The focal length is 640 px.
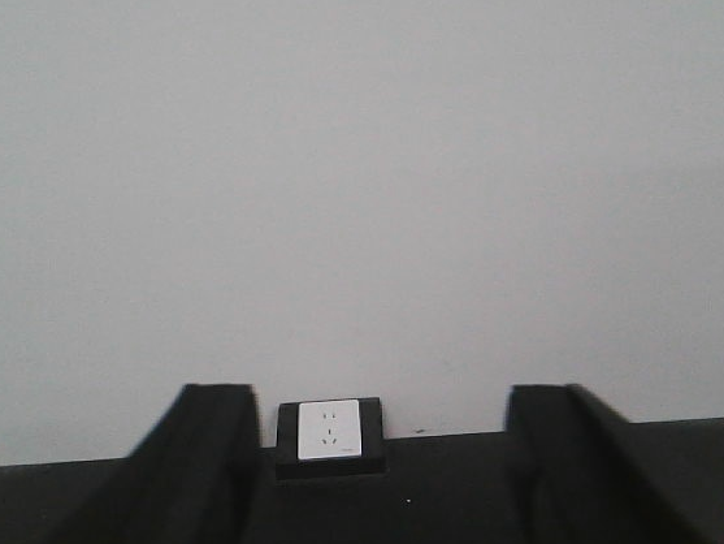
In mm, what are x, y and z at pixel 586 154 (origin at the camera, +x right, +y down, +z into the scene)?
(309, -162, 873)

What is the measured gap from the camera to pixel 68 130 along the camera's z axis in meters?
0.832

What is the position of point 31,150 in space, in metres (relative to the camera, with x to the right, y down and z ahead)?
(-0.422, -0.156, 0.836)

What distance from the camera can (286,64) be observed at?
2.704 feet

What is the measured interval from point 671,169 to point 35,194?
85.6 cm

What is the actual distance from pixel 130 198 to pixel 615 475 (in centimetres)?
85.1

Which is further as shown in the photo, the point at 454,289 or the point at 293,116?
the point at 454,289

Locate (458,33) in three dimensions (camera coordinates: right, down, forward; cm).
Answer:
(12.4, -30.9, 82.4)

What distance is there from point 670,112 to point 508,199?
0.803 feet

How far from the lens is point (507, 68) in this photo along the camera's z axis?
83.8 centimetres

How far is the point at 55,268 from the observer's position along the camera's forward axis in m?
0.878

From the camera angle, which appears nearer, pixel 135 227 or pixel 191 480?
pixel 191 480

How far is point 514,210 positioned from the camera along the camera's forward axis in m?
0.889

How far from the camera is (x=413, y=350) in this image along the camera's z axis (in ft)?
3.074

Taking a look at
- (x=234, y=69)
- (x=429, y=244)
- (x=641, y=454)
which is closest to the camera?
(x=641, y=454)

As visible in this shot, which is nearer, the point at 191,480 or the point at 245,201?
the point at 191,480

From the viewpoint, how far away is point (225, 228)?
875mm

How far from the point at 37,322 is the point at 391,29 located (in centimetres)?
61.8

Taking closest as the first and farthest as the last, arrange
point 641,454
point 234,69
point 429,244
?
point 641,454, point 234,69, point 429,244

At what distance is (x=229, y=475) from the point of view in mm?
99

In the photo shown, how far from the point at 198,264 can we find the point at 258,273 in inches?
3.20

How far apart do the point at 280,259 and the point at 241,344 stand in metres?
0.136

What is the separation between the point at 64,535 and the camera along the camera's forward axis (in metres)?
0.081
